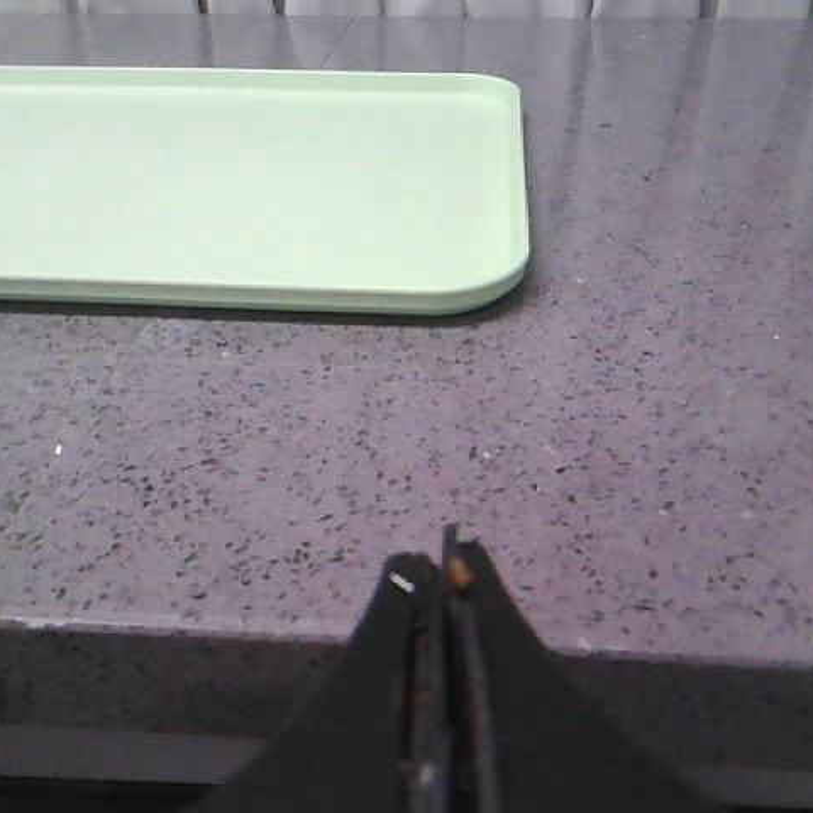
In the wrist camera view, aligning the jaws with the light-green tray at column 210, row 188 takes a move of 9.9 cm to the left and 2.3 cm up.
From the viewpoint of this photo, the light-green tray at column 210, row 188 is 36.9 cm away.
